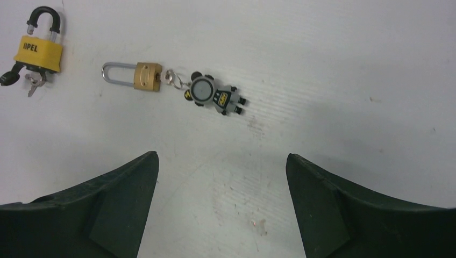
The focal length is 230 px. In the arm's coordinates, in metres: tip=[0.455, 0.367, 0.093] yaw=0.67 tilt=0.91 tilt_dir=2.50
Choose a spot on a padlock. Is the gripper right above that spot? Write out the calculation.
Padlock: at (38, 56)
Going straight down, the gripper lands at: (249, 147)
Error right in the picture ≈ -0.253 m
Error up in the picture ≈ 0.106 m
Picture right, in the arm's axes = (cos(yaw), sin(yaw)) = (cos(0.67), sin(0.67)) = (0.784, 0.621)
Picture up, in the arm's axes = (-sin(yaw), cos(yaw)) = (-0.621, 0.784)
Move = error right × picture right + error up × picture up = -0.253 × (0.784, 0.621) + 0.106 × (-0.621, 0.784) = (-0.264, -0.074) m
Target = tip + move = (0.455, 0.367) + (-0.264, -0.074) = (0.191, 0.293) m
Distance to move = √((-0.264)² + (-0.074)²) = 0.274 m
Lined up (within 0.02 m)? 0.274 ≥ 0.02, so no
